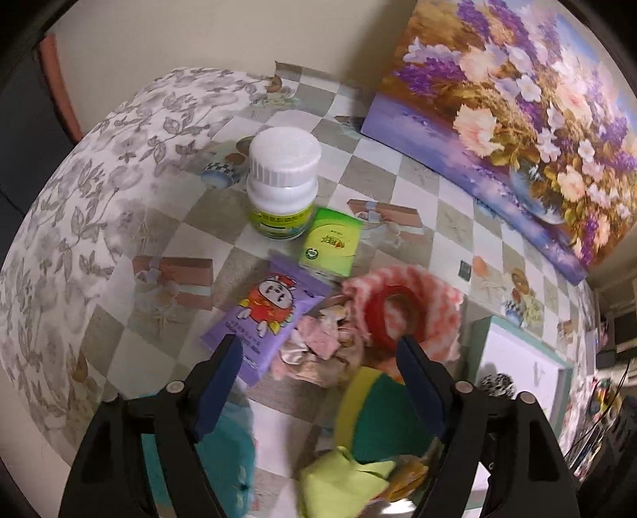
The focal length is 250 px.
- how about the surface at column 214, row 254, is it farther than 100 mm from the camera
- Yes
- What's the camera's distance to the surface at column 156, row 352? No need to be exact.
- 183 mm
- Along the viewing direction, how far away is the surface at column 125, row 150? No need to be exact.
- 248 mm
